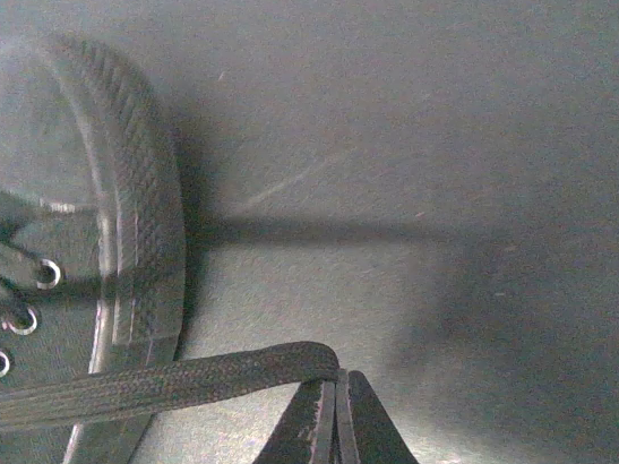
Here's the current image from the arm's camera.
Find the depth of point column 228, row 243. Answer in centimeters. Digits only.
15.3
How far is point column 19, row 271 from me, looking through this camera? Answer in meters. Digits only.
0.129
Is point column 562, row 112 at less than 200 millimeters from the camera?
Yes.
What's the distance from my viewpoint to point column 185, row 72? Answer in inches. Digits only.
6.5
